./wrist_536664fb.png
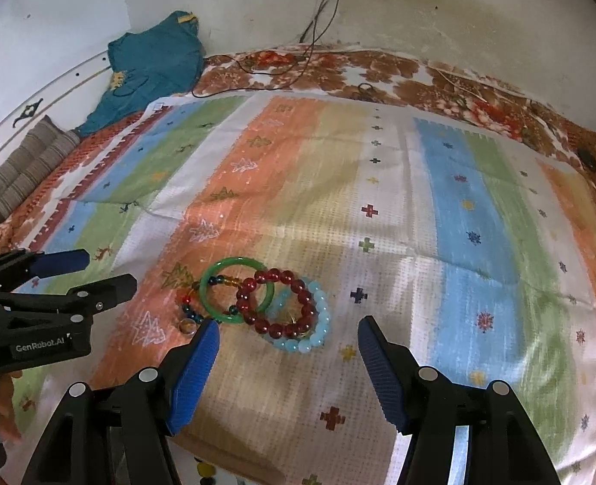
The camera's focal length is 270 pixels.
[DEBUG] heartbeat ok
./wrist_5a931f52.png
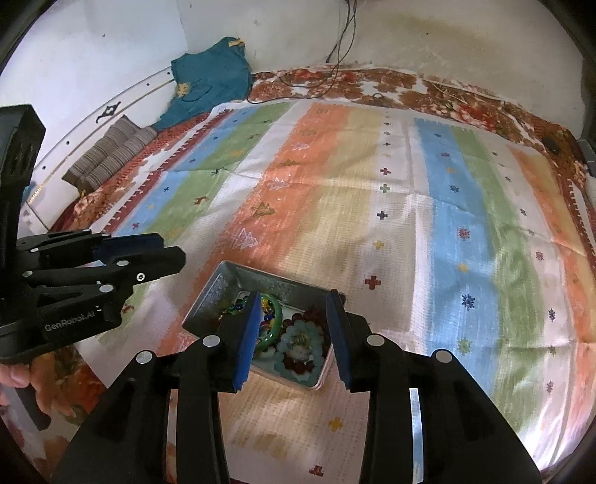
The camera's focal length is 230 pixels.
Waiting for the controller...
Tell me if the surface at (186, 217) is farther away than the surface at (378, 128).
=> No
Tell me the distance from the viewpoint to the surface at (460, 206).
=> Close to 12.7 in.
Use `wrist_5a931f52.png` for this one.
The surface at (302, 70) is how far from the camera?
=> About 31.7 in.
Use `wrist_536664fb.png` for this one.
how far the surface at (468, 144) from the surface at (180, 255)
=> Best guess: 21.4 in.
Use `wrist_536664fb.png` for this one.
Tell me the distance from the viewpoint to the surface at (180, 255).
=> It's roughly 11.2 in from the lens.
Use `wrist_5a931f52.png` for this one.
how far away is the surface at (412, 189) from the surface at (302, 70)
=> The distance is about 32.8 in.
